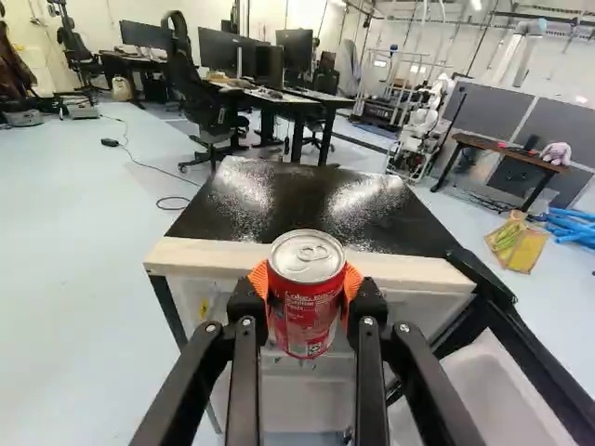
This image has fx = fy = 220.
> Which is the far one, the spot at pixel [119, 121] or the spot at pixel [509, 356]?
the spot at pixel [119, 121]
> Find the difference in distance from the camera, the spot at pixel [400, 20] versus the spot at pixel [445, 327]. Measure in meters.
5.13 m
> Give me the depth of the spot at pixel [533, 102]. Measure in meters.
2.41 m
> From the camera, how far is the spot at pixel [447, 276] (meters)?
0.31 m
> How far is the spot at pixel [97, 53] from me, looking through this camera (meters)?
4.15 m
